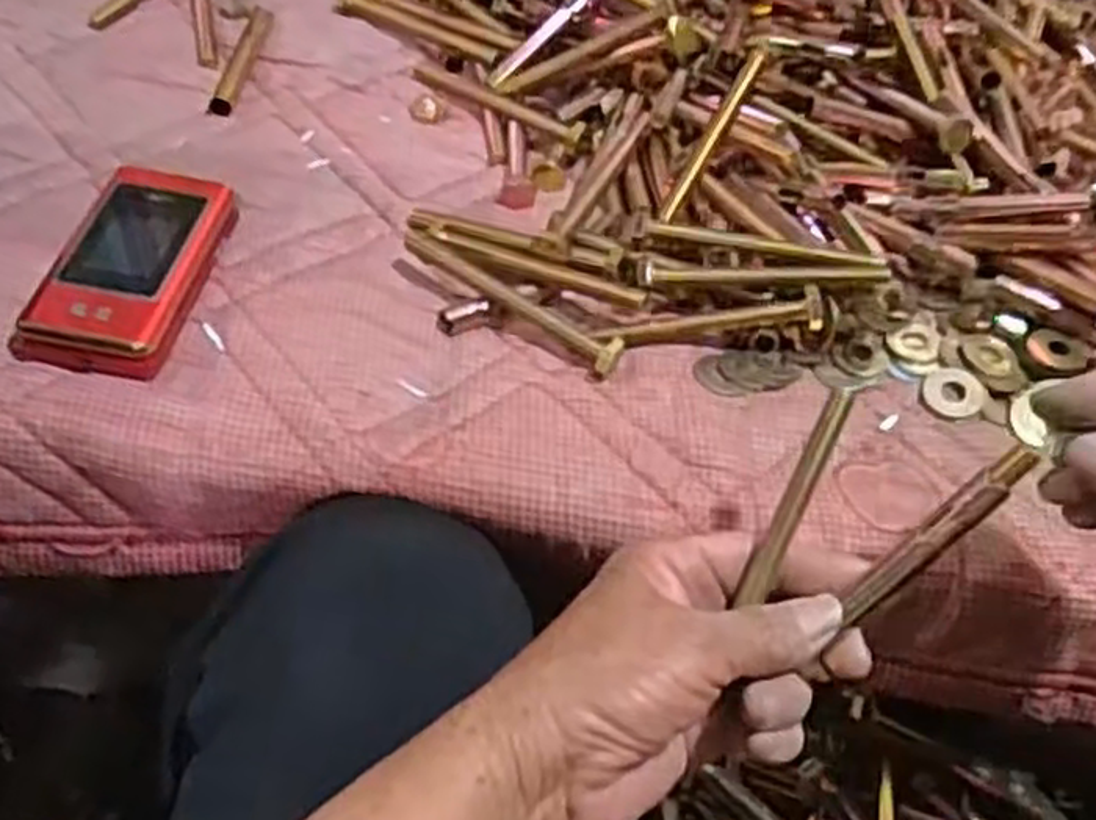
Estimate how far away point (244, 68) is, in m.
0.570
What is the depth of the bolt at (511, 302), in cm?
46.8
